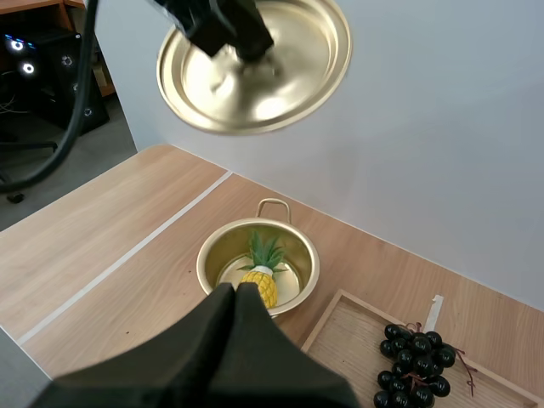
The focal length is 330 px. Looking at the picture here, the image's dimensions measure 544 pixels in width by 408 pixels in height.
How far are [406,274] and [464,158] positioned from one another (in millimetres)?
203

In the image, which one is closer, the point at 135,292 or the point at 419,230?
the point at 135,292

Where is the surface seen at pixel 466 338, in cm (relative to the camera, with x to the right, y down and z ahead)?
(26.1, 18.0, 44.7)

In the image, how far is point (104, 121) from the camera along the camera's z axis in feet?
6.836

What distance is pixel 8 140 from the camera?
1900mm

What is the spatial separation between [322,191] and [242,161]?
182mm

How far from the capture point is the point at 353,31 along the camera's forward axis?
0.400m

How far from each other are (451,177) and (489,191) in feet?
0.157

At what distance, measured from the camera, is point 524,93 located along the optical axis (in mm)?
340

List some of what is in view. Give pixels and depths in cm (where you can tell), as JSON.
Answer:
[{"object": "wooden tray", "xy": [340, 348], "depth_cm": 42.5}, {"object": "yellow pineapple", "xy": [259, 284]}, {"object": "gold pot", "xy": [219, 248], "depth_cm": 49.0}, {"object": "gold lid", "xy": [256, 66], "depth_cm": 28.2}]

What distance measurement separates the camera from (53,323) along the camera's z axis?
1.477 ft

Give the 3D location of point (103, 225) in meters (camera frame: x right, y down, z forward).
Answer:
(-0.309, 0.033, 0.586)

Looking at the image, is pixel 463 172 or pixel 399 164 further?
pixel 399 164

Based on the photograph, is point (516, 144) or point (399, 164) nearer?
point (516, 144)

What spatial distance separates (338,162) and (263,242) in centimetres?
17.7

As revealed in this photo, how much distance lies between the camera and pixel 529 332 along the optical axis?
0.455 meters

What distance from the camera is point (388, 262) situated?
0.540m

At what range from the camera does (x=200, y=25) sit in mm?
167
